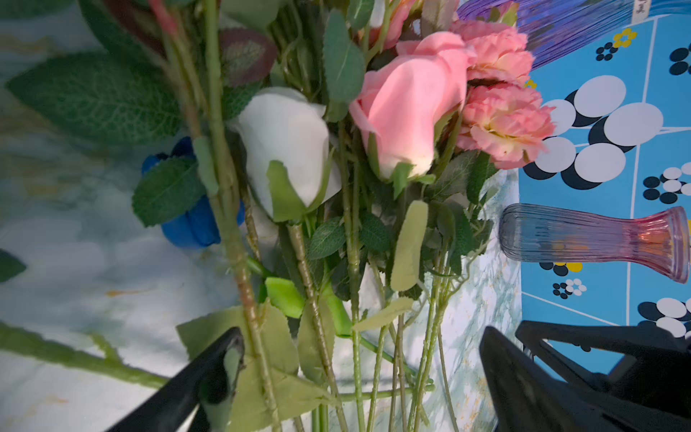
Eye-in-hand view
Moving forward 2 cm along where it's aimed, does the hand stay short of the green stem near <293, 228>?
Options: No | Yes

Yes

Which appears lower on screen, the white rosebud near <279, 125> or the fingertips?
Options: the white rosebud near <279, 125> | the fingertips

the fingertips

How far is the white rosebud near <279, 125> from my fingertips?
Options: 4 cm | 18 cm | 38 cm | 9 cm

9 cm

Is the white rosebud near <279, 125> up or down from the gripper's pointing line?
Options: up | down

up

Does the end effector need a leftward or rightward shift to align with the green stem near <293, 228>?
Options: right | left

left

